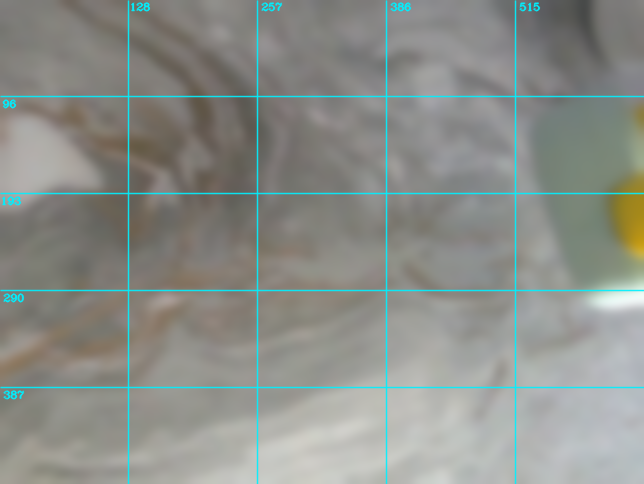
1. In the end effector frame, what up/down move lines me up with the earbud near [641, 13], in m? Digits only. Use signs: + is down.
-0.005
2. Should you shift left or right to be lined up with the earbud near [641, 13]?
right
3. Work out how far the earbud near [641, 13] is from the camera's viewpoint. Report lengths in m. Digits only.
0.295
